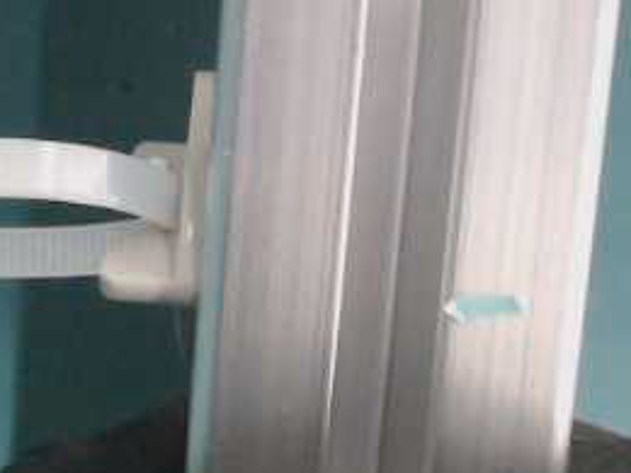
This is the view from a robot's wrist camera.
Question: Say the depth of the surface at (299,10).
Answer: around 11.9 cm

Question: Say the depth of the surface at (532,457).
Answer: around 12.0 cm

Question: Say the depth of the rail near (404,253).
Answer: around 12.1 cm

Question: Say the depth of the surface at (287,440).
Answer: around 11.9 cm

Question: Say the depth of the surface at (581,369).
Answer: around 18.1 cm

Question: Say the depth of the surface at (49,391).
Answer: around 18.0 cm

